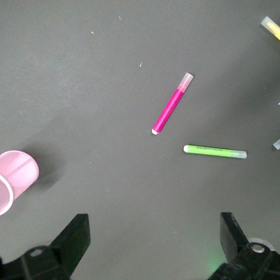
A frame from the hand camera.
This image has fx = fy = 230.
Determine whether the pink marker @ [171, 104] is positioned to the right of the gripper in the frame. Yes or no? Yes.
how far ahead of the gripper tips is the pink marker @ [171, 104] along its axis 28.2 centimeters.
